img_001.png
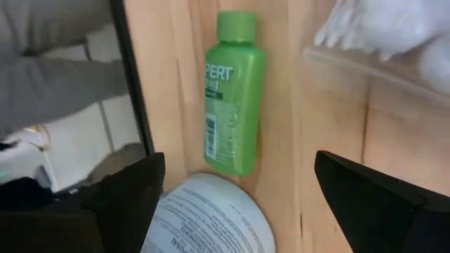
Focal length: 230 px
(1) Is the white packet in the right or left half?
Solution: right
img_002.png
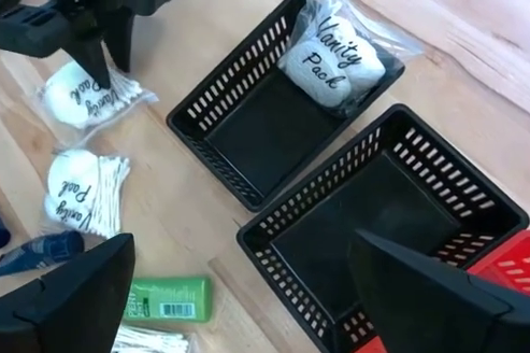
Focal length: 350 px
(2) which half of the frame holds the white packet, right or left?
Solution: left
